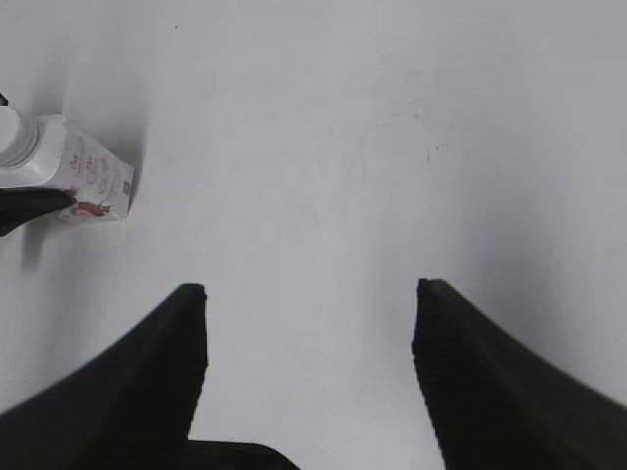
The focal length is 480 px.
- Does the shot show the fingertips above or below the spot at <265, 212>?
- Below.
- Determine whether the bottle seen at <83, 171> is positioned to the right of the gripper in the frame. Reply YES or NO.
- NO.
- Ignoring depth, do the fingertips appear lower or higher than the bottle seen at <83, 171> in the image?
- Lower.
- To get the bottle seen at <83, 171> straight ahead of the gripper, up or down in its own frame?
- Down.
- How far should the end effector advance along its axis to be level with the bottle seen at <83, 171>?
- Approximately 248 millimeters.
